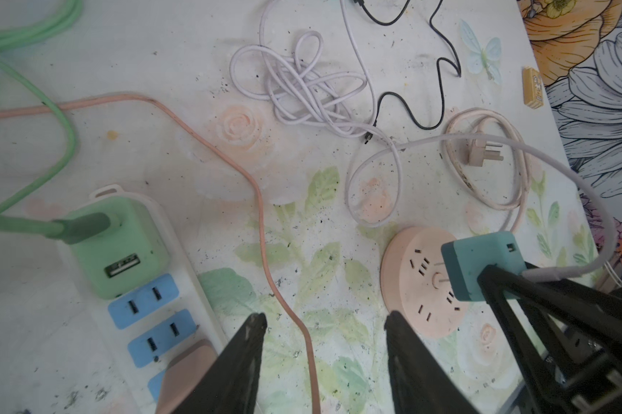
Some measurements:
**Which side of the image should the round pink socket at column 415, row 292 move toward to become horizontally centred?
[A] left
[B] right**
A

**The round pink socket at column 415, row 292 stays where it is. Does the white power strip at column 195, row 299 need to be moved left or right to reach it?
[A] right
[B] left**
A

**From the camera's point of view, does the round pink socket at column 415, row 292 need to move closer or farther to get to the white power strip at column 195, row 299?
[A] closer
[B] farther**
A

